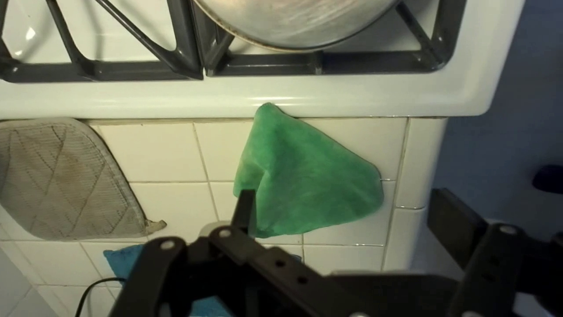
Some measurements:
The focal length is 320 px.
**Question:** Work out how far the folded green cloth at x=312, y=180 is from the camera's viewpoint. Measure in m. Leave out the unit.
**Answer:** 0.372

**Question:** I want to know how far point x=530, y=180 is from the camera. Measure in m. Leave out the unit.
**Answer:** 1.374

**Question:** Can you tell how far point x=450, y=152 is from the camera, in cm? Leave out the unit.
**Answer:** 133.3

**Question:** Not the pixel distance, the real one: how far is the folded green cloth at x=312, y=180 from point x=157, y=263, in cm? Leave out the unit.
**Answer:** 28.3

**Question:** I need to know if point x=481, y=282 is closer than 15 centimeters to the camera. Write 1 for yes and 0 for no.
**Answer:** 1

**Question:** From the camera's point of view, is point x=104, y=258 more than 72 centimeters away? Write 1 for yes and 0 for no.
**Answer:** 0

